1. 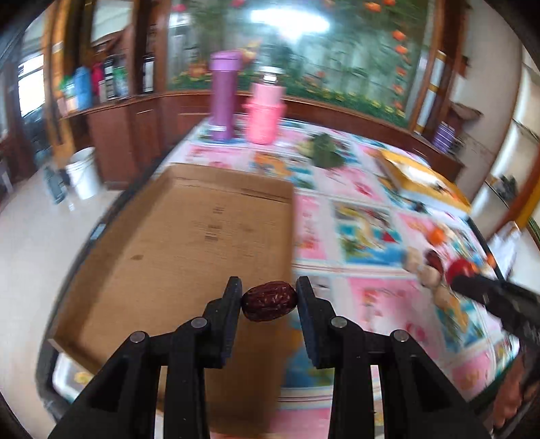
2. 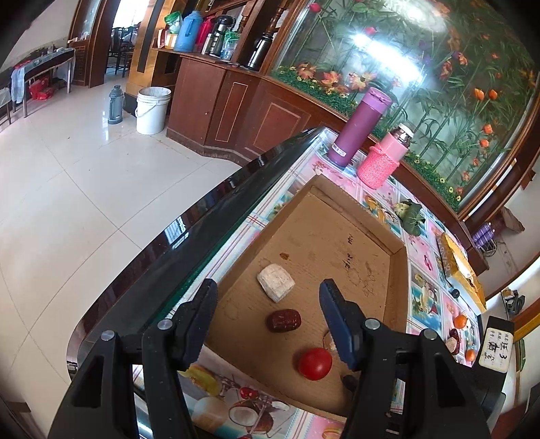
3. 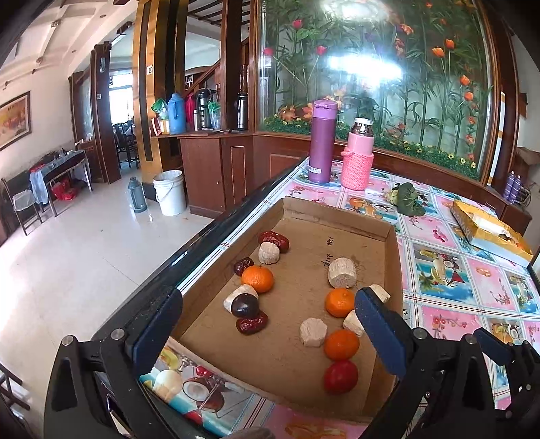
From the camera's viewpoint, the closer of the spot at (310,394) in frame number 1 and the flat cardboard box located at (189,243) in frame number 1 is the spot at (310,394) in frame number 1.
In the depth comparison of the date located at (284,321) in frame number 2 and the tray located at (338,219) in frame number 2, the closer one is the date.
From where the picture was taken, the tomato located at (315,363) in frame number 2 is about 142 millimeters away.
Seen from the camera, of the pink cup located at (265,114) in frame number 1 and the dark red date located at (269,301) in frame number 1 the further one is the pink cup.
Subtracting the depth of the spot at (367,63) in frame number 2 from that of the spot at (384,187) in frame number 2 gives -382 millimeters.
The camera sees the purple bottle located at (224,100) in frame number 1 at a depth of 407 millimeters.
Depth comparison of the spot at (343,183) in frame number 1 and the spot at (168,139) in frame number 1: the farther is the spot at (168,139) in frame number 1.
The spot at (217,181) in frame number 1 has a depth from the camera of 310 millimeters.
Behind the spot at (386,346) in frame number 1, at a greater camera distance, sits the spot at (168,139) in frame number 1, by 1256 millimeters.
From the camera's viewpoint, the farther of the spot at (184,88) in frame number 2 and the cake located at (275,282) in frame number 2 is the spot at (184,88) in frame number 2.
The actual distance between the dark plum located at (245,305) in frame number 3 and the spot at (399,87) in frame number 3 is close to 1515 millimeters.
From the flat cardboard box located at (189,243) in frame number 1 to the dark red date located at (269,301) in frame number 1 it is 162 millimeters.
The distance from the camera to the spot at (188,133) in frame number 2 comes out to 1453 millimeters.
